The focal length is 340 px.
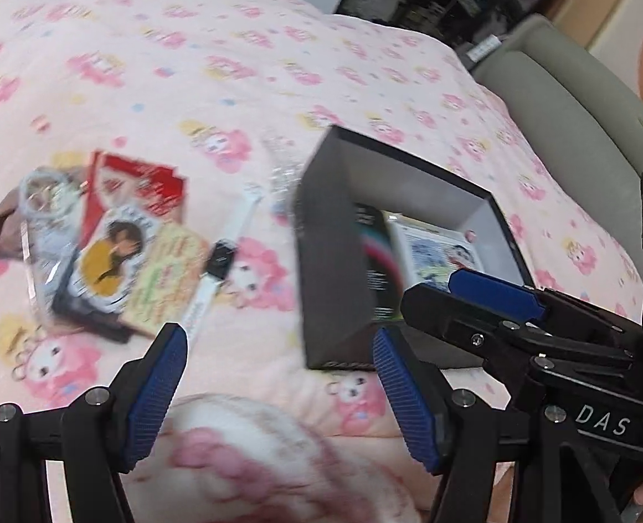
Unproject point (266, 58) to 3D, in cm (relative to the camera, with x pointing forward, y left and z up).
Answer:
(58.1, 10.0, 40.1)

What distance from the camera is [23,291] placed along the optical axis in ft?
0.653

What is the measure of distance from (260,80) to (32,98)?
0.375 meters

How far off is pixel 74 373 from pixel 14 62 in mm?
433

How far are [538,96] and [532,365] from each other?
138.2 centimetres

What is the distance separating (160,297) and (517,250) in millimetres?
448

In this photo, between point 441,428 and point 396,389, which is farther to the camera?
point 396,389

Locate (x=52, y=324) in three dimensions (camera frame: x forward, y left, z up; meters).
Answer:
(0.203, 0.209, -0.055)

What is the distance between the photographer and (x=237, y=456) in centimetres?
12.6

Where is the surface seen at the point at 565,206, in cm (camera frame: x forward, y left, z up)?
(67.7, -61.3, 12.1)

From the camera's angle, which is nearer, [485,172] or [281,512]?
[281,512]

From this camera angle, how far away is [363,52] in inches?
34.08

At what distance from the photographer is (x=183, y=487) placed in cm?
10.5

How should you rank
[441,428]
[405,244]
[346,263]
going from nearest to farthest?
[441,428] < [346,263] < [405,244]

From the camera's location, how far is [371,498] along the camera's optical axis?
0.526ft

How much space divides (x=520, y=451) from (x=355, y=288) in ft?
0.660

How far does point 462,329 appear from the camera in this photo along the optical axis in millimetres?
128

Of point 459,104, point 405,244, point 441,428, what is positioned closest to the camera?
point 441,428

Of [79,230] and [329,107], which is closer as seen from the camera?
[79,230]

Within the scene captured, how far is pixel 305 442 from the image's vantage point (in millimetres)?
163

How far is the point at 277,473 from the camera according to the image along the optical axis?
0.424ft

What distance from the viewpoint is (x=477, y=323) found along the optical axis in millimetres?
126

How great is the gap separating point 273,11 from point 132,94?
2.079ft
